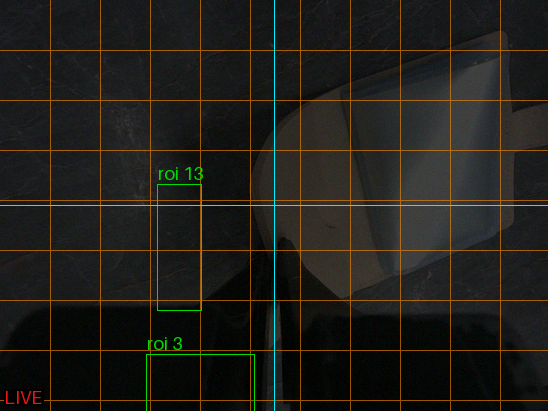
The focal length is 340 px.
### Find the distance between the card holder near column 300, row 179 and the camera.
15.0 centimetres

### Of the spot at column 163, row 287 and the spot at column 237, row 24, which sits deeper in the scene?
the spot at column 163, row 287

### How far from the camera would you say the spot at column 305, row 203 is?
15.4 centimetres

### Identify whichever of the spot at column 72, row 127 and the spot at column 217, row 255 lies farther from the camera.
the spot at column 217, row 255

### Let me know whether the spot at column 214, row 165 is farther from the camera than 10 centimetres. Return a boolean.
true

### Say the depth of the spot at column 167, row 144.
13.9 centimetres

